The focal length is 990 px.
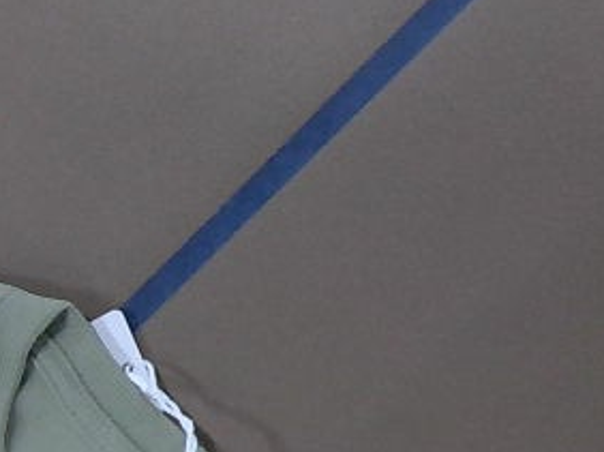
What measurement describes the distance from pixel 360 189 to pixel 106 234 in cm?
8.9

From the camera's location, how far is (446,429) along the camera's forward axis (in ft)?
0.99

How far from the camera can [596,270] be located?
29.3 cm

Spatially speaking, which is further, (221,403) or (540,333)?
(221,403)

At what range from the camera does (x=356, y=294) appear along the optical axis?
315 mm

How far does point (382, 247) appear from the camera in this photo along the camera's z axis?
1.029 feet

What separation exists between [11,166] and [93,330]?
2.59 inches

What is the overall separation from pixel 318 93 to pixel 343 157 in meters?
0.02

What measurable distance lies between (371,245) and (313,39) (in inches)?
2.74

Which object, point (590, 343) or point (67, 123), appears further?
point (67, 123)

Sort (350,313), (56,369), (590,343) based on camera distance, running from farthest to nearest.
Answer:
(56,369)
(350,313)
(590,343)

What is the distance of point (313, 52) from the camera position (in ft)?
1.07

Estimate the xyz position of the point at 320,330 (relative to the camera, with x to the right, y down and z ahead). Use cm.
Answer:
(0.6, 3.4, 31.7)

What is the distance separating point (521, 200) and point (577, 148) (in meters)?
0.02

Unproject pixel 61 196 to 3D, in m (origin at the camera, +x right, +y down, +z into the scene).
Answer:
(-0.081, -0.010, 0.347)

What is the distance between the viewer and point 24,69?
1.168ft

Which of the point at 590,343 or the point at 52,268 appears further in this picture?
the point at 52,268

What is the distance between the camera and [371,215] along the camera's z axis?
0.32 m

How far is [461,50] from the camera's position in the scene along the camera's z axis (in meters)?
0.31

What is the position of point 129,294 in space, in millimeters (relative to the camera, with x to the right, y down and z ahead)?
(-57, 23, 337)

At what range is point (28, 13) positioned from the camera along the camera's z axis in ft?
1.17

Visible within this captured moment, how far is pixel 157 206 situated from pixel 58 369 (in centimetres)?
6.4

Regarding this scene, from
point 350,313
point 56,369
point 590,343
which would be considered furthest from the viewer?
point 56,369
